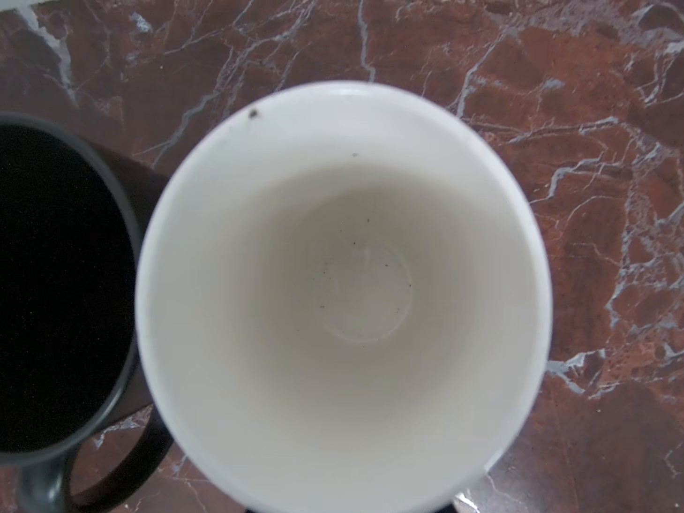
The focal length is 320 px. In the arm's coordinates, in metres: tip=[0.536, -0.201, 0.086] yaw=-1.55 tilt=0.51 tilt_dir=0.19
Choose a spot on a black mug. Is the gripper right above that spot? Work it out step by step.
Black mug: at (22, 206)
Going straight down, the gripper lands at: (348, 462)
Offset right in the picture ~ -0.107 m
Offset up in the picture ~ 0.075 m
Picture right, in the arm's axes = (cos(yaw), sin(yaw)) = (cos(-1.55), sin(-1.55)) = (0.021, -1.000)
Picture up, in the arm's axes = (-sin(yaw), cos(yaw)) = (1.000, 0.021)
Move = offset right * picture right + offset up * picture up = -0.107 * (0.021, -1.000) + 0.075 * (1.000, 0.021) = (0.073, 0.109) m
Goal = tip + move = (0.536, -0.201) + (0.073, 0.109) = (0.609, -0.092) m
Distance to move = sqrt(0.073**2 + 0.109**2) = 0.131 m
Lined up (within 0.02 m)? 0.131 >= 0.02, so no
